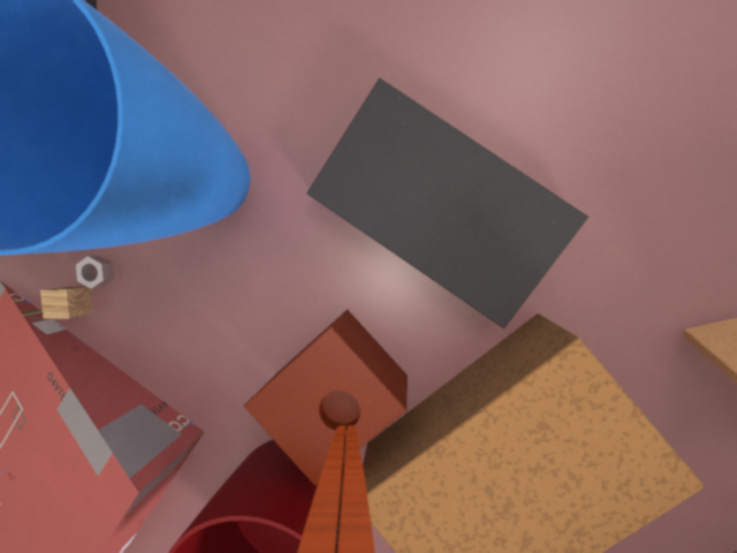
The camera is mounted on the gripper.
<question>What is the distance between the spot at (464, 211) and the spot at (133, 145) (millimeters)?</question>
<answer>162</answer>
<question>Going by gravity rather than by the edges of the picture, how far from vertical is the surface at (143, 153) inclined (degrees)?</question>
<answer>1</answer>
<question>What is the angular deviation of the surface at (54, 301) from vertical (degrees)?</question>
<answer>90</answer>
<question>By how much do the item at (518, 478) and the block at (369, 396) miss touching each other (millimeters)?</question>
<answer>17</answer>
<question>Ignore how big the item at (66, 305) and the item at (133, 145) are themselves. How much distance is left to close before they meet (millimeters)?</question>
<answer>85</answer>
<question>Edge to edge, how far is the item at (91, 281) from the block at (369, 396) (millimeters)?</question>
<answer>133</answer>
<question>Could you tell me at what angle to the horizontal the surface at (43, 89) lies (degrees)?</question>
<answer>85</answer>
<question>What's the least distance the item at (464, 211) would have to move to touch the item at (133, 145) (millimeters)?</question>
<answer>39</answer>
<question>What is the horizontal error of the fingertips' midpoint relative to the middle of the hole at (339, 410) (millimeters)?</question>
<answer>29</answer>
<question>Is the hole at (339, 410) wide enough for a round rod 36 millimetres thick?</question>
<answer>No</answer>
